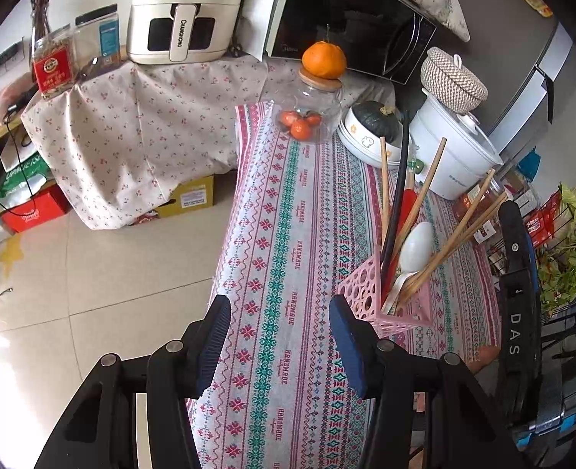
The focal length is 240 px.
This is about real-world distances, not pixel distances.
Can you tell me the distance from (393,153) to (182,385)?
47.6 centimetres

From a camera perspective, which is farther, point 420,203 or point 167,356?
point 420,203

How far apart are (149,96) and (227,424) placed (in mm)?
571

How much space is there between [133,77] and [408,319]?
1.919 feet

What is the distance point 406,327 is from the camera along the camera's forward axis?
214 mm

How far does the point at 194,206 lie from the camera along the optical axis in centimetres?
64.1

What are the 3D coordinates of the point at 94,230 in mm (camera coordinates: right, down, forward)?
(-585, -17, 535)

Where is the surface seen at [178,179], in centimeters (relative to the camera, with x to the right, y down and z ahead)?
(-25.6, -13.0, 50.2)

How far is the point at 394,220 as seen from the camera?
0.643 feet

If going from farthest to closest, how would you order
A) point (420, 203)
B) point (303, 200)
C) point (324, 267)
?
point (303, 200)
point (324, 267)
point (420, 203)

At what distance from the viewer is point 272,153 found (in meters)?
0.399

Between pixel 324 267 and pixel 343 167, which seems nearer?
pixel 324 267

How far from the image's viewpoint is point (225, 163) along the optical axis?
2.043 feet

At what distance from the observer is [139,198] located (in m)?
0.463

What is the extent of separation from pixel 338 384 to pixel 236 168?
59.5 centimetres

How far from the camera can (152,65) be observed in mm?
329

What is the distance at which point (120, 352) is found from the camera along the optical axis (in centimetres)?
41.6
